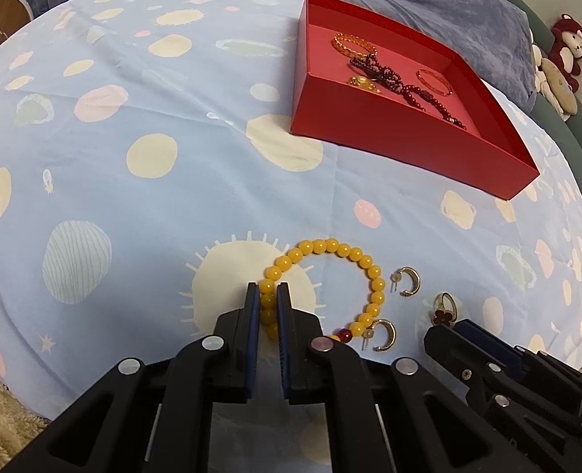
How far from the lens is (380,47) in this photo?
299 mm

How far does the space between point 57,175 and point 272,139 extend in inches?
5.76

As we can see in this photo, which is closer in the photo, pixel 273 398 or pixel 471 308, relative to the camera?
pixel 273 398

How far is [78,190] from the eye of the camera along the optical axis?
12.3 centimetres

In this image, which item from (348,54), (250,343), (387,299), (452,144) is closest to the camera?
(250,343)

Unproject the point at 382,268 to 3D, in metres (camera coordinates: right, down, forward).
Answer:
(0.053, 0.019, 0.150)

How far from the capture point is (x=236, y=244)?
13.6 cm

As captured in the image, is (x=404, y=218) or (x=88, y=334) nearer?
(x=88, y=334)

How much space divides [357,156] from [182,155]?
0.118 metres

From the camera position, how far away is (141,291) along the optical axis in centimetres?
11.4

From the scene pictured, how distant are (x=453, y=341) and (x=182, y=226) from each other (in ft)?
0.491

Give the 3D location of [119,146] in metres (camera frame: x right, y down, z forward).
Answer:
(-0.108, -0.056, 0.142)

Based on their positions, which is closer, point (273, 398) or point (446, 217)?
point (273, 398)

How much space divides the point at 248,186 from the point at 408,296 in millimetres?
112

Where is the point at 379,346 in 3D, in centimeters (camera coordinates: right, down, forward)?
(4.7, 5.8, 13.0)

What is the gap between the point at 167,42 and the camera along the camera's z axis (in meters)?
0.203

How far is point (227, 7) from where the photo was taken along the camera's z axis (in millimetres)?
270

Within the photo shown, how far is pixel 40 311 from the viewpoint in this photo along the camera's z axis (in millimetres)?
91

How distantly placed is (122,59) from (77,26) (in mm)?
177

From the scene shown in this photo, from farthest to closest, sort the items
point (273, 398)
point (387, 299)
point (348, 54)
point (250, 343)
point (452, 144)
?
point (348, 54) → point (452, 144) → point (387, 299) → point (273, 398) → point (250, 343)

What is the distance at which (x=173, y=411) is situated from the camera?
0.051 meters

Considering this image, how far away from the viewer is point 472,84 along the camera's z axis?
0.864 feet

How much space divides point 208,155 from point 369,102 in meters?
0.103
